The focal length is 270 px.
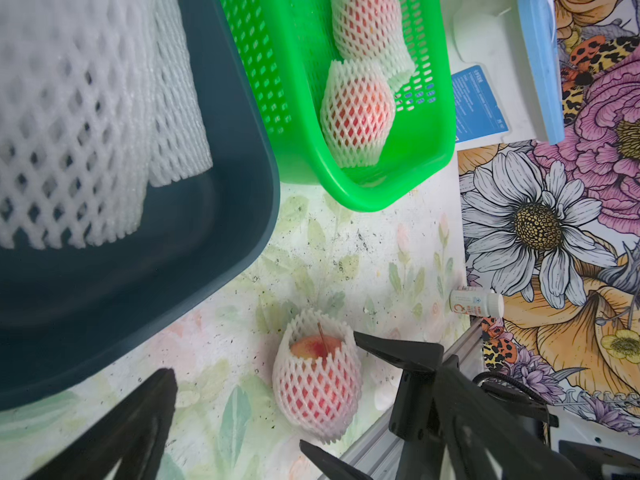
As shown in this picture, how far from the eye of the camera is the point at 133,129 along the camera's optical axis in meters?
0.095

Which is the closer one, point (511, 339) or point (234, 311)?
point (234, 311)

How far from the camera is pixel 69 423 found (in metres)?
0.137

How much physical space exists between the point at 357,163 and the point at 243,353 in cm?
19.3

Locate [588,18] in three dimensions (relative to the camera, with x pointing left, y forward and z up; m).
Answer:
(-0.532, 0.544, 0.412)

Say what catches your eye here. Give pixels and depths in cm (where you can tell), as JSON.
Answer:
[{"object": "white foam net", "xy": [318, 383]}, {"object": "small white bottle", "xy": [475, 302], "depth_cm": 52.2}]

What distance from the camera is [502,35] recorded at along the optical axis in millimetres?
293

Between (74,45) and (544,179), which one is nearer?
(74,45)

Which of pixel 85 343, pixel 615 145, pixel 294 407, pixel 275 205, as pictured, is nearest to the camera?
pixel 85 343

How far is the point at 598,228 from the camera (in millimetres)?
559

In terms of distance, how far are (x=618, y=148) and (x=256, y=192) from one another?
72.2 centimetres

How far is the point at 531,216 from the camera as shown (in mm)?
628

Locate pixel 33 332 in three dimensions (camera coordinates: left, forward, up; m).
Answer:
(0.134, 0.121, -0.041)

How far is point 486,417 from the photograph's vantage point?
74 millimetres

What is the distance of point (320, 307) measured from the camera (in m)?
0.279

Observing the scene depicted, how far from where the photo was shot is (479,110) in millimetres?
421

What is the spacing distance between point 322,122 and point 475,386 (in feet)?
0.807

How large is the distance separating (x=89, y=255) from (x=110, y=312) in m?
0.036
